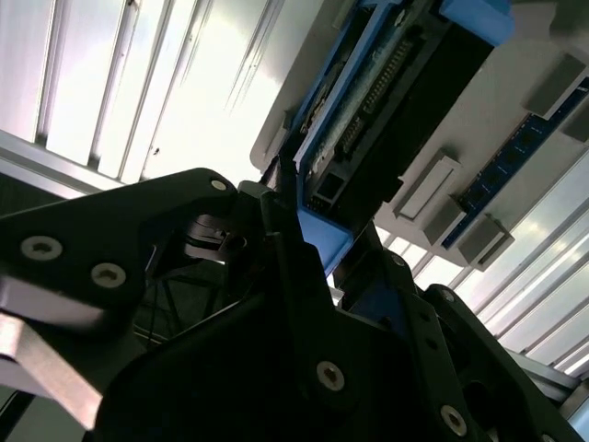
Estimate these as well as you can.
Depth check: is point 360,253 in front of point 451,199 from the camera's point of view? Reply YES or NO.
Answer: YES
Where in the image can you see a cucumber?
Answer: not in this picture
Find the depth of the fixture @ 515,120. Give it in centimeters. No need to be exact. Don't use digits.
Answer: twenty-five centimetres
